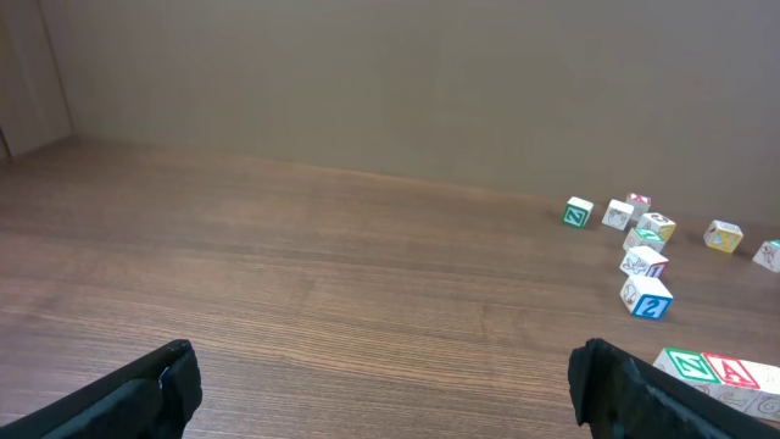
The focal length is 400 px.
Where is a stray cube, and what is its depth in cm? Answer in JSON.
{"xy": [646, 296], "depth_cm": 38.4}
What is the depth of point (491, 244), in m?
0.483
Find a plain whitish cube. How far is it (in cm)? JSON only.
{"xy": [618, 212], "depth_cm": 54.8}
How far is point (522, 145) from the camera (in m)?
0.591
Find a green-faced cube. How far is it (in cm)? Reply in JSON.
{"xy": [642, 237], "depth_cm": 48.1}
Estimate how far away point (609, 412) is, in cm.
8.5
